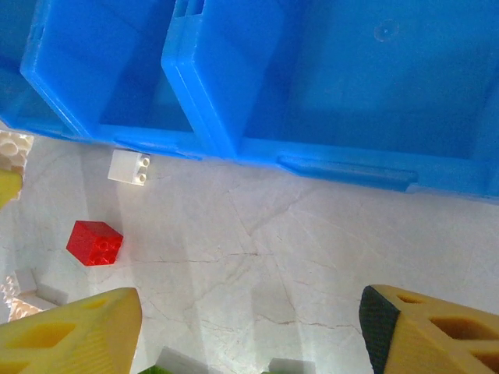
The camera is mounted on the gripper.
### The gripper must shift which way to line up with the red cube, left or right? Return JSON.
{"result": "left"}

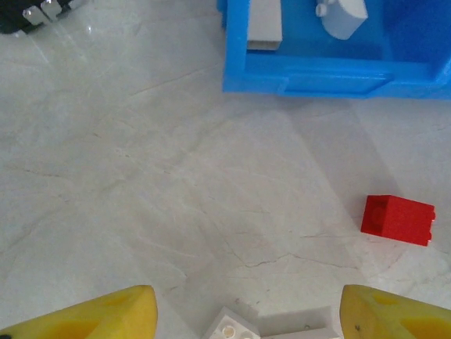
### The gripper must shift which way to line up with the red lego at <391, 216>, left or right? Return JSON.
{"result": "right"}

